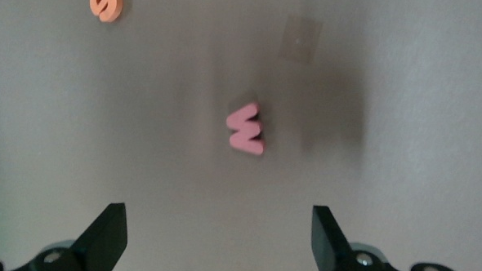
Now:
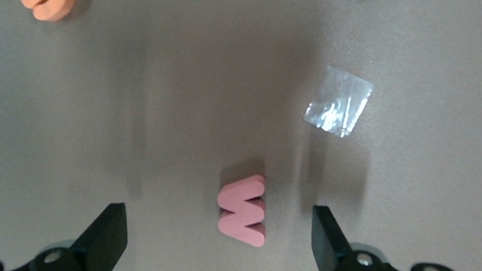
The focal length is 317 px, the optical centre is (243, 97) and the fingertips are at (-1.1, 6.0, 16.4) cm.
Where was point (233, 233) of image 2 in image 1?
[240, 146]
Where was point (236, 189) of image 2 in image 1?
[238, 113]
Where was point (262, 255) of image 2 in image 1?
[263, 162]
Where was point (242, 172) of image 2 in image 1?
[242, 102]
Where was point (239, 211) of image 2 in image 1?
[242, 129]
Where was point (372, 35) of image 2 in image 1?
out of view
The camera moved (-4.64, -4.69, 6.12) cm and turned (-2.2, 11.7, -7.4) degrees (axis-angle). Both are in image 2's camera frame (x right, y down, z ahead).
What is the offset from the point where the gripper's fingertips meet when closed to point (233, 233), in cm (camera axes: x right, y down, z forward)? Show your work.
In image 1: (240, 146)
Lens distortion: small
Corrected for the turn = (240, 146) rotated by (2.2, -11.7, 7.4) degrees = (169, 130)
Disparity in y = 130 - 233 = -103 px
Pixels from centre = 130 - 97 = 33 px
Depth = (focal length · move down - pixels from centre · move ahead) / disparity = (317 · (-4.69) - 33 · 6.12) / (-103) = (-1486.73 - 201.96) / (-103) = -1688.69 / (-103) = 16.4 cm
Right of the camera = (x - centre x) · depth / focal length = (233 - 243) · 16.4 / 317 = -0.5 cm
Down from the camera = (y - centre y) · depth / focal length = (233 - 97) · 16.4 / 317 = 7.0 cm
Offset = (right, down, depth) - fingertips = (-0.5, 7.0, 16.4) - (-1.1, 6.0, 16.4) = (0.6, 1.0, 0.0) cm
If I closed now, would that point be between the fingertips? maybe
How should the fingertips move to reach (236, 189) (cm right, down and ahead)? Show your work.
In image 1: (238, 113)
Lens distortion: small
Corrected for the turn = (238, 113) rotated by (2.2, -11.7, 7.4) degrees = (171, 96)
Disparity in y = 96 - 189 = -93 px
Pixels from centre = 96 - 97 = -1 px
Depth = (focal length · move down - pixels from centre · move ahead) / disparity = (317 · (-4.69) - (-1) · 6.12) / (-93) = (-1486.73 - (-6.12)) / (-93) = -1480.61 / (-93) = 15.9 cm
Right of the camera = (x - centre x) · depth / focal length = (236 - 243) · 15.9 / 317 = -0.4 cm
Down from the camera = (y - centre y) · depth / focal length = (189 - 97) · 15.9 / 317 = 4.6 cm
Offset = (right, down, depth) - fingertips = (-0.4, 4.6, 15.9) - (-1.1, 6.0, 16.4) = (0.7, -1.4, -0.5) cm
If I closed now, would that point be between the fingertips? maybe
